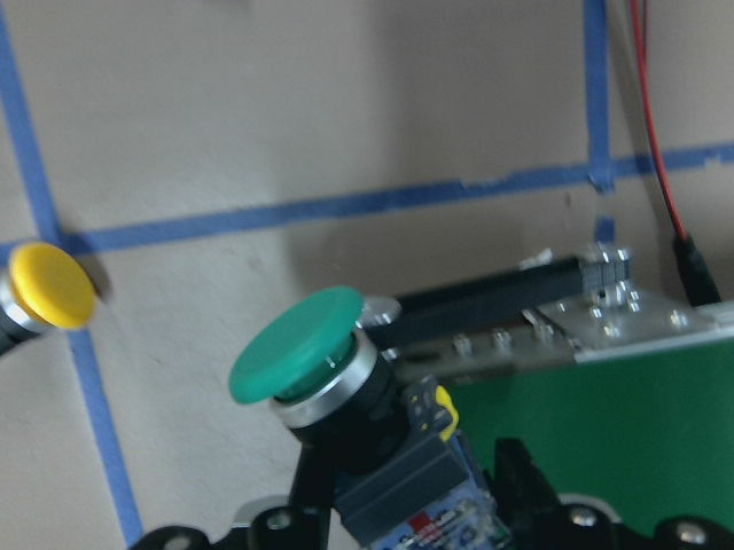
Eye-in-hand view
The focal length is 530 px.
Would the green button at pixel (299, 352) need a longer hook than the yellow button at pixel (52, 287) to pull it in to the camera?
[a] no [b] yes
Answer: [a] no
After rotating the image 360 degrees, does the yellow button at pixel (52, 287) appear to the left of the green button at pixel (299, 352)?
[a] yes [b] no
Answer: [a] yes
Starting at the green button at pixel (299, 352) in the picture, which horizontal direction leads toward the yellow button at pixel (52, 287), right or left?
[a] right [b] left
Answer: [b] left
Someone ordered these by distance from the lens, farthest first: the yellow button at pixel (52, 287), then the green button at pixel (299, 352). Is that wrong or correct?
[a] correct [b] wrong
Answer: [a] correct
